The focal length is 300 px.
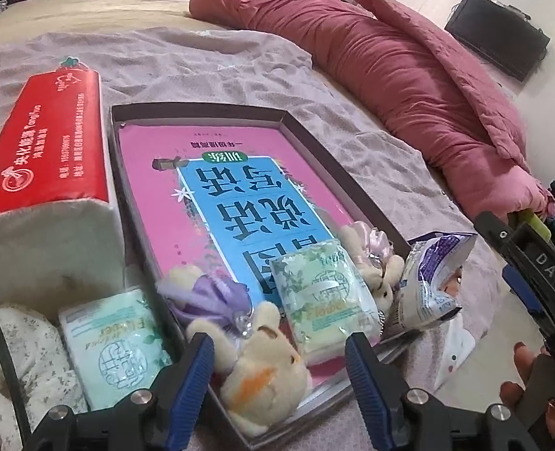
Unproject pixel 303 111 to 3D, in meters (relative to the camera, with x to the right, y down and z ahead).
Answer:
(0.042, -0.185, 0.456)

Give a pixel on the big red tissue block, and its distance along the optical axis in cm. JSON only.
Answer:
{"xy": [42, 191], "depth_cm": 9.6}

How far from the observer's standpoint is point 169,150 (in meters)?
0.271

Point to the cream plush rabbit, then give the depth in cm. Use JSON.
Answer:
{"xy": [264, 379], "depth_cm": 12.3}

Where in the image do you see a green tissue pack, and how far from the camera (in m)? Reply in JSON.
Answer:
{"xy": [325, 296], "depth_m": 0.182}

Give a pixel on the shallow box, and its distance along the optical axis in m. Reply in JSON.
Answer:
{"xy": [208, 109], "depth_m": 0.317}

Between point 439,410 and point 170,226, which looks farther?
point 170,226

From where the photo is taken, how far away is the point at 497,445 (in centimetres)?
4.3

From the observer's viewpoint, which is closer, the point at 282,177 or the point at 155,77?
the point at 282,177

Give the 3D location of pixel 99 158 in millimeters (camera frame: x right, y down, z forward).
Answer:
(-87, -36, 126)

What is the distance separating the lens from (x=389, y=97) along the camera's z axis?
0.634m

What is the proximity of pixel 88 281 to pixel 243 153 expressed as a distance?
0.727 ft

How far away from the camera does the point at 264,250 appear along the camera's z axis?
0.764 feet

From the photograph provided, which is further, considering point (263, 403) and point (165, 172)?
point (165, 172)

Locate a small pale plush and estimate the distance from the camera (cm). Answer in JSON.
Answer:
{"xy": [376, 254], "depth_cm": 23.9}

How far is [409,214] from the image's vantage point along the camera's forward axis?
14.41 inches

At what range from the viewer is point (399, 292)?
217mm

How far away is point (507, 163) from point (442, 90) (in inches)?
8.88

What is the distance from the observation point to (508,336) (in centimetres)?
107.3

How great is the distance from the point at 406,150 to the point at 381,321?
1.288ft

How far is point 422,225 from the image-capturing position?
0.360 meters

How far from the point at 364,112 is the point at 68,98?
0.683 meters
